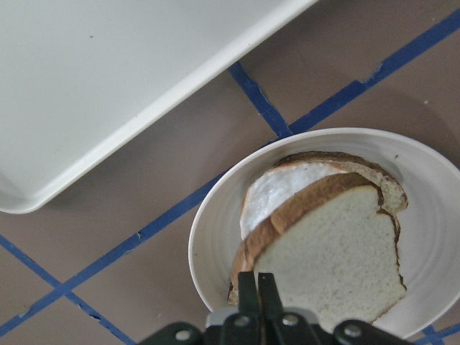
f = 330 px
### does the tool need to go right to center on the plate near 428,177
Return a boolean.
True

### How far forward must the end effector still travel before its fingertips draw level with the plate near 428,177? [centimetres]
5.9 cm

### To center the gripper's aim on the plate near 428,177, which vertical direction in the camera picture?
Up

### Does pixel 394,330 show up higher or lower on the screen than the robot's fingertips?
Lower

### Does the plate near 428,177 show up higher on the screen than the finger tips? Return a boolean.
True

